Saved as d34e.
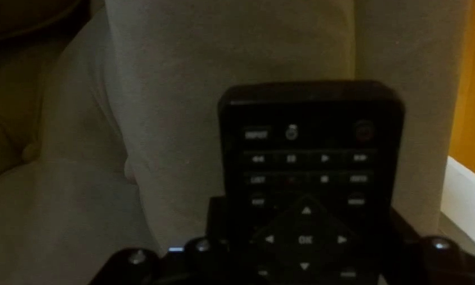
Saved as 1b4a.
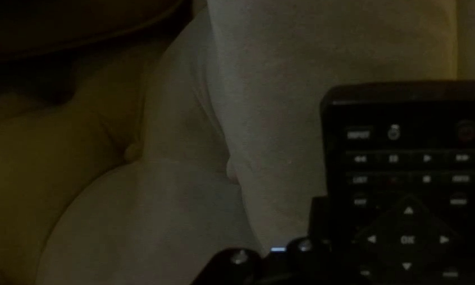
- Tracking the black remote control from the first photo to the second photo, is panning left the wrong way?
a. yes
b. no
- a
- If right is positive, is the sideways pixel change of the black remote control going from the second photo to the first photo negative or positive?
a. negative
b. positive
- a
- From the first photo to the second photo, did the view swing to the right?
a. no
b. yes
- a
